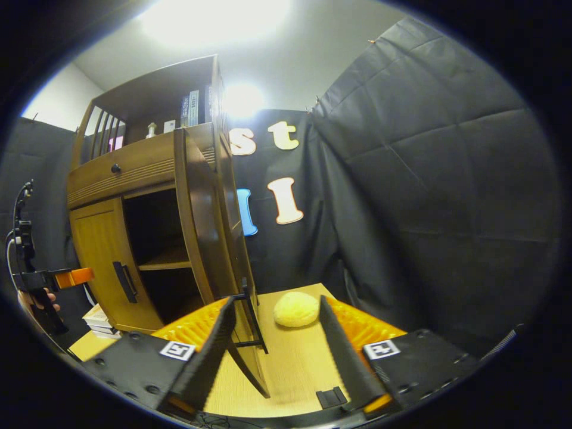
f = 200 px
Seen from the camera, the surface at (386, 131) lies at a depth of 28.3 inches.
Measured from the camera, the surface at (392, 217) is 31.3 inches away.
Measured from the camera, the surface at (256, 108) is 52.5 inches away.
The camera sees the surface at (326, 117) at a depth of 47.1 inches.
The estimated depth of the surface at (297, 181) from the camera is 45.6 inches.
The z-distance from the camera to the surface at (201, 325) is 3.5 inches.
